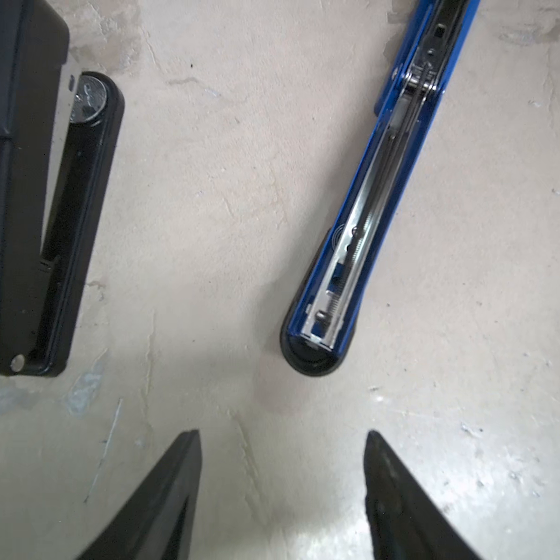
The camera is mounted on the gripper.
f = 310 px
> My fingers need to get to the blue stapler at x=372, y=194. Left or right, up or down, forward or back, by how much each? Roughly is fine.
Right: 48 mm, up: 50 mm, forward: 90 mm.
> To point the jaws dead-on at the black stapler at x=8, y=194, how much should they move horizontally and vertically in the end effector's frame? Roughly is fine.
Left: 99 mm, up: 59 mm.
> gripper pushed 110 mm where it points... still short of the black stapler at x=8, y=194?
No.
